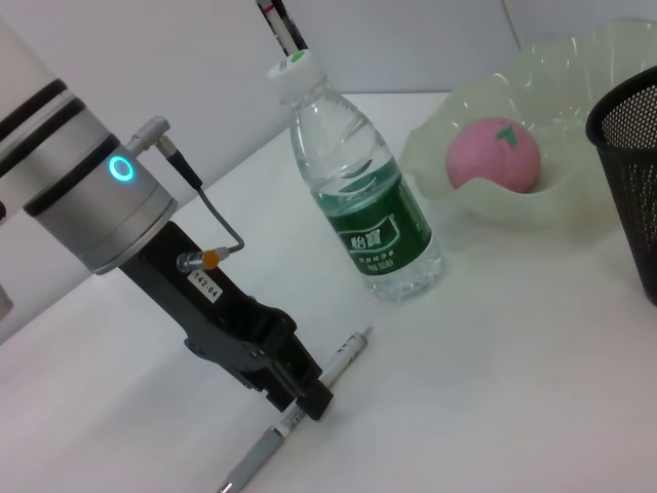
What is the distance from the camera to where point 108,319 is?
0.685m

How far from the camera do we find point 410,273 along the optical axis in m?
0.432

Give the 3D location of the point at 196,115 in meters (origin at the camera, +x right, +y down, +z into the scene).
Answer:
(-0.195, -0.186, 0.874)

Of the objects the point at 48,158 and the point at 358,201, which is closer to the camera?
the point at 48,158

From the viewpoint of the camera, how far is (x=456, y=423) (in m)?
0.337

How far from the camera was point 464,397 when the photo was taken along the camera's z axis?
0.348 metres

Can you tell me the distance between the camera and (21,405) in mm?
620

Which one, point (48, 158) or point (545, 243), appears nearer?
point (48, 158)

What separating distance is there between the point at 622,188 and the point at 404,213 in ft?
0.494

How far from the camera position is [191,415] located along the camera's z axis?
46.4cm

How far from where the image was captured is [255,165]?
0.866 meters

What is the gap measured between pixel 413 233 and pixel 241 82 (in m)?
0.562

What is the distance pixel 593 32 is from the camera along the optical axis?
1.605 ft

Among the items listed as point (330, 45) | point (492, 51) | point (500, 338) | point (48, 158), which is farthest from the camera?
point (330, 45)

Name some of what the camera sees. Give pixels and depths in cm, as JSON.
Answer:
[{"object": "bottle", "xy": [364, 211], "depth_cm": 40.4}, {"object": "silver-grey pen", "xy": [344, 354], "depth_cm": 42.0}]

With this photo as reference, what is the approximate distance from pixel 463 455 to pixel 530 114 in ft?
1.083

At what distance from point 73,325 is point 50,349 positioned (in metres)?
0.037

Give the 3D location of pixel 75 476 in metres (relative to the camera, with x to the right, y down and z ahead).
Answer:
(-0.197, 0.173, 0.476)
